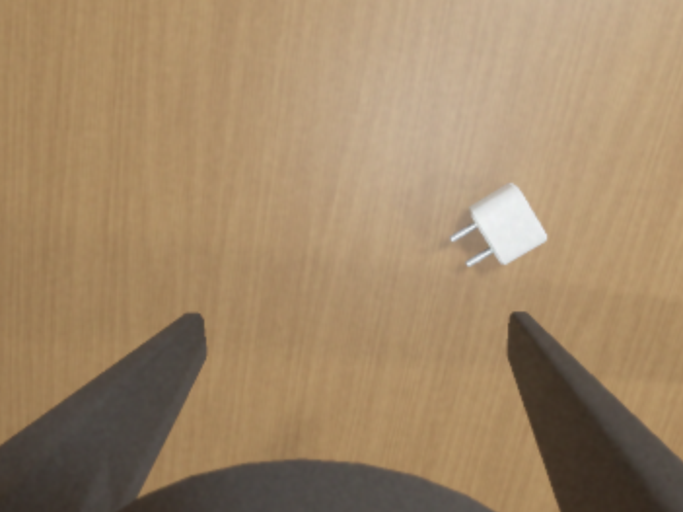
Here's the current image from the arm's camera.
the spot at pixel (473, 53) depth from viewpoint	0.31 m
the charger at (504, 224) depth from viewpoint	0.31 m
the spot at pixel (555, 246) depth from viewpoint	0.33 m
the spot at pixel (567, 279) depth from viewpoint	0.34 m
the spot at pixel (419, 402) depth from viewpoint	0.38 m
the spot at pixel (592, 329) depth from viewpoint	0.35 m
